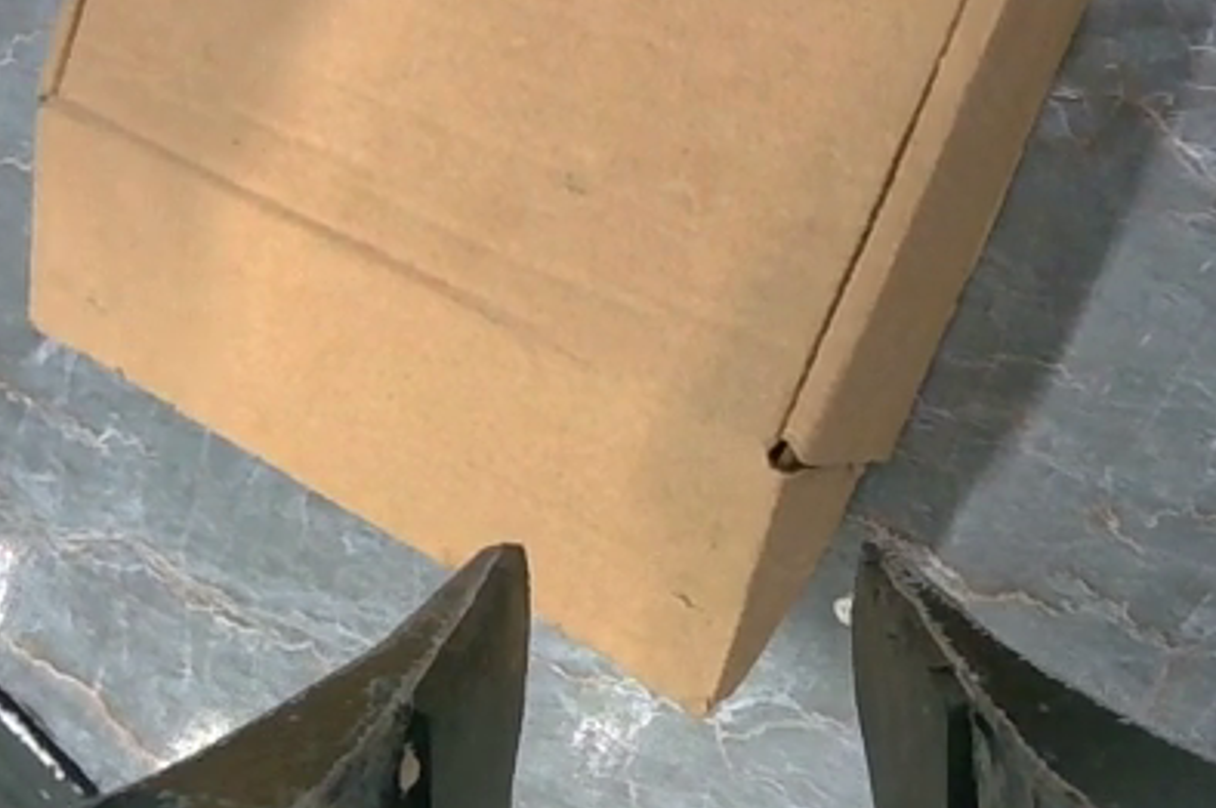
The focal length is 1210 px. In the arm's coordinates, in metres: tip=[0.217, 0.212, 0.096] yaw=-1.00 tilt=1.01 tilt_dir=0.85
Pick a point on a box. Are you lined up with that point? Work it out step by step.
Box: pixel (535, 118)
Where the gripper would land, going straight down: (788, 564)
Offset right in the image ≈ -0.040 m
Offset up in the image ≈ 0.072 m
Image right, in the arm's axes = (cos(yaw), sin(yaw)) = (cos(-1.00), sin(-1.00)) = (0.540, -0.841)
Image up, in the arm's axes = (-sin(yaw), cos(yaw)) = (0.841, 0.540)
Move = offset right × image right + offset up × image up = -0.040 × (0.540, -0.841) + 0.072 × (0.841, 0.540) = (0.039, 0.073) m
New position = tip + move = (0.217, 0.212) + (0.039, 0.073) = (0.256, 0.285) m
Distance to move = √(0.039² + 0.073²) = 0.083 m
Lined up (within 0.02 m)? 0.083 ≥ 0.02, so no
